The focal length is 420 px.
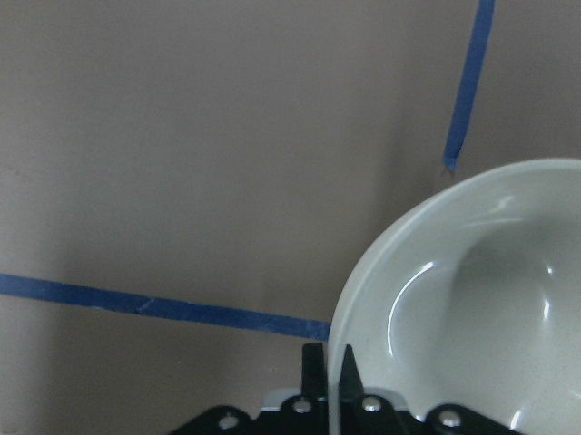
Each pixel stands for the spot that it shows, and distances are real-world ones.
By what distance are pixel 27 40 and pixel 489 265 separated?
256 millimetres

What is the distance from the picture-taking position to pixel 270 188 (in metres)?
0.211

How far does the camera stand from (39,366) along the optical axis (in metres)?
0.203

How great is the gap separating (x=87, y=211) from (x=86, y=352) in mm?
69

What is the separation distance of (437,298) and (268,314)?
0.093 m

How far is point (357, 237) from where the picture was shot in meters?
0.218

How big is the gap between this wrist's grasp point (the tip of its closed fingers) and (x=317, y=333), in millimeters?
59

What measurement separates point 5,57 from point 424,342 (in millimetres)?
250

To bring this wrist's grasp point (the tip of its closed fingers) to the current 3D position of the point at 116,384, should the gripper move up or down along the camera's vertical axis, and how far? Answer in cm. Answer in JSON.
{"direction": "down", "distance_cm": 2.5}

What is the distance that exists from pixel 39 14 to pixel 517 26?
236 millimetres

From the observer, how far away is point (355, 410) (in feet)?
0.363

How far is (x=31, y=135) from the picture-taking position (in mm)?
195

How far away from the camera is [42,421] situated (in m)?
0.206

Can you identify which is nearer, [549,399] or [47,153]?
[47,153]

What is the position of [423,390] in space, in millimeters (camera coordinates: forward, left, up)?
(228, -71, -93)

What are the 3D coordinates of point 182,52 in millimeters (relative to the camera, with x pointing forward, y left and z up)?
(201, 52, 80)

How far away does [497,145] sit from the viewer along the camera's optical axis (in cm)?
22.4

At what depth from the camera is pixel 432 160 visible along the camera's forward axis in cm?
22.0

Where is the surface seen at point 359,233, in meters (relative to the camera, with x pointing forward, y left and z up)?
(0.218, -0.034, -0.007)

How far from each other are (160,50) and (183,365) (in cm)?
15.5

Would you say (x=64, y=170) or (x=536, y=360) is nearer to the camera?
(x=64, y=170)

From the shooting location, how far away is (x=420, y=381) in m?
0.227

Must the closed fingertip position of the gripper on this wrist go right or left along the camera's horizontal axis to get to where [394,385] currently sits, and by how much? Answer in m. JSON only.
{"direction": "right", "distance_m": 0.043}

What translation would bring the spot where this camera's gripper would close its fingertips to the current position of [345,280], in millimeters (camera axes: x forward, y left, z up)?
(59, -15, 26)
